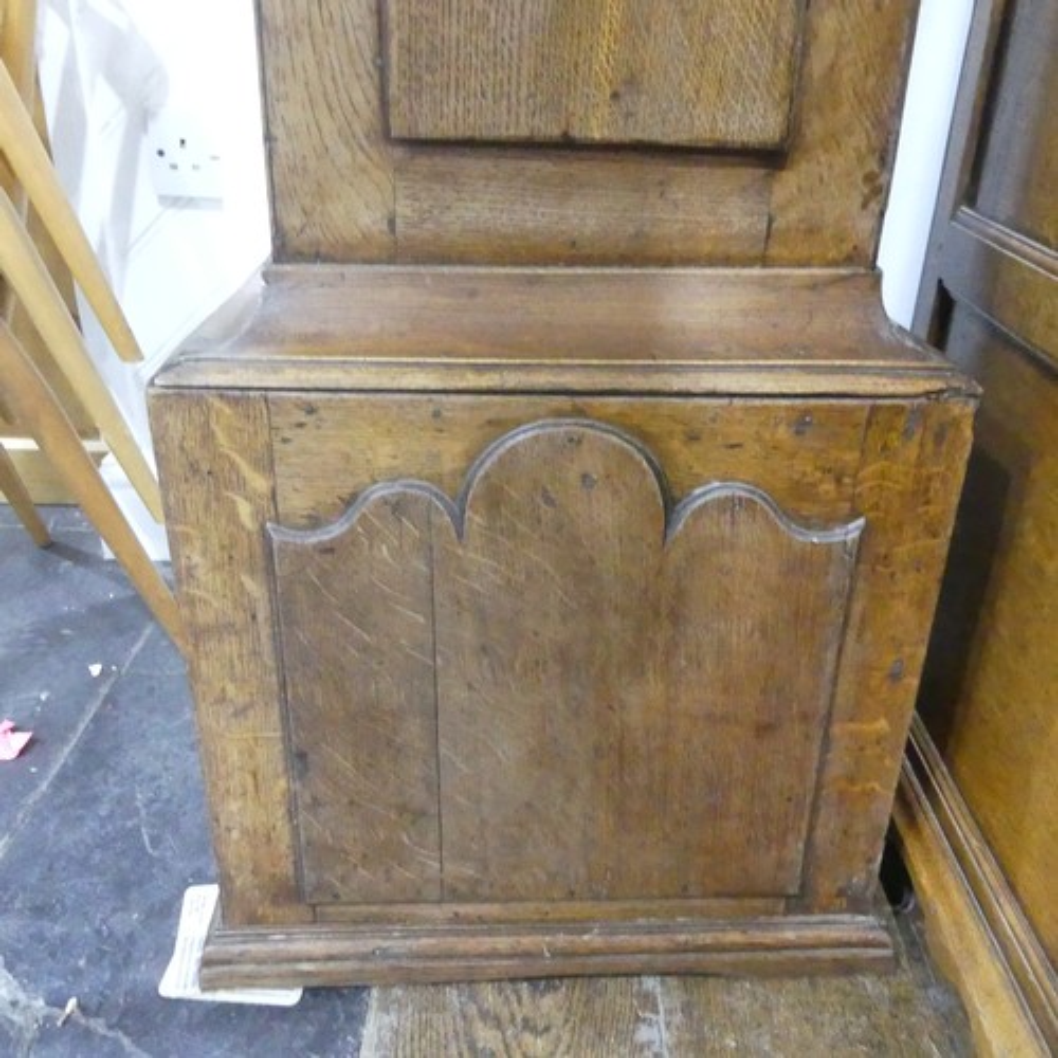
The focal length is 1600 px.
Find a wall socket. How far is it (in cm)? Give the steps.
Position in the image: (183, 157)
Edge pixels: (159, 113), (206, 199)
Apparent span = sqrt((206 - 159)^2 + (199 - 113)^2) = 98 px
True span: about 9.6 cm
Distance = focal length * true span / apparent span = 1600 * 9.6 / 98 = 156.7 cm
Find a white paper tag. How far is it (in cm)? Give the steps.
Position in the image: (191, 959)
Edge pixels: (180, 908), (265, 1006)
Apparent span = sqrt((265 - 180)^2 + (1006 - 908)^2) = 130 px
True span: about 9.8 cm
Distance = focal length * true span / apparent span = 1600 * 9.8 / 130 = 120.6 cm
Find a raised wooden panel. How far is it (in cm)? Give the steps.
Position in the image: (559, 680)
Edge pixels: (288, 709), (834, 654)
Apparent span = sqrt((834 - 288)^2 + (709 - 654)^2) = 549 px
True span: about 37.3 cm
Distance = focal length * true span / apparent span = 1600 * 37.3 / 549 = 108.7 cm
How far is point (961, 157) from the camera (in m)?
1.24
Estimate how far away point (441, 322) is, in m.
1.03
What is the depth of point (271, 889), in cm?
116.7
